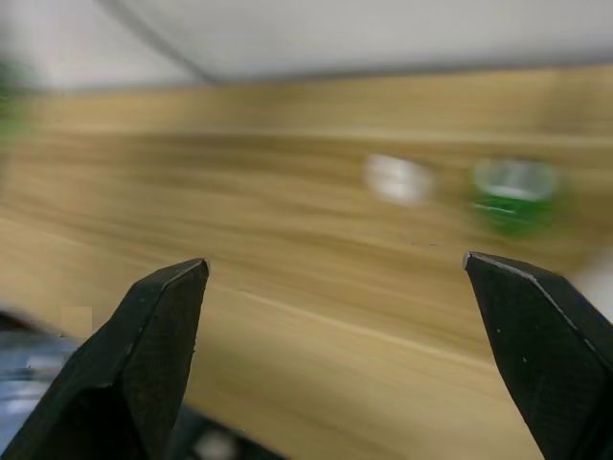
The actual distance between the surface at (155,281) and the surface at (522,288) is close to 77 millimeters.
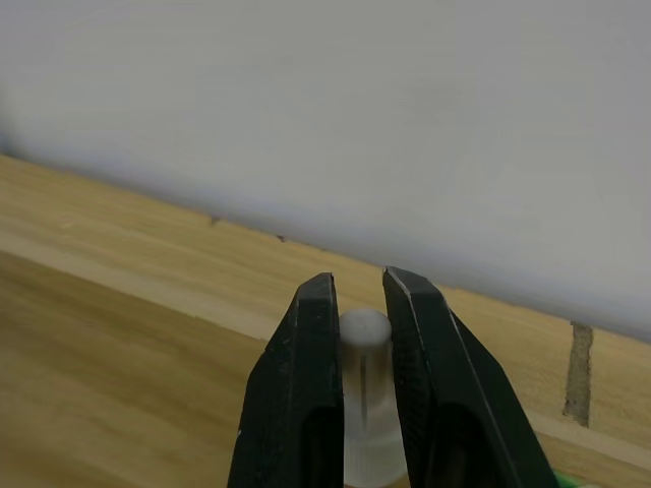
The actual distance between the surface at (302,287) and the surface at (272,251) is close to 131 millimeters.
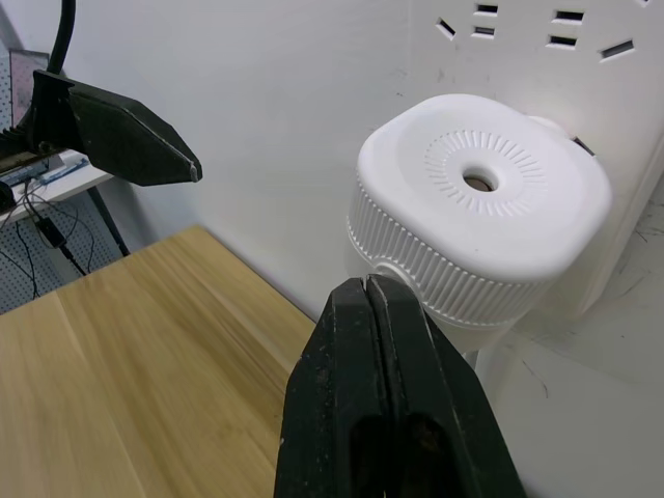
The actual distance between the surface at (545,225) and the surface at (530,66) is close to 63 millimeters.
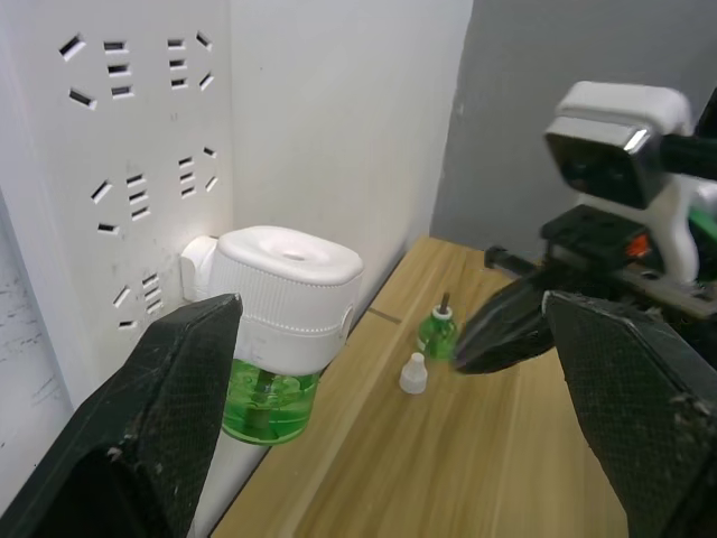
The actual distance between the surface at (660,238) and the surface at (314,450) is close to 327 millimeters.
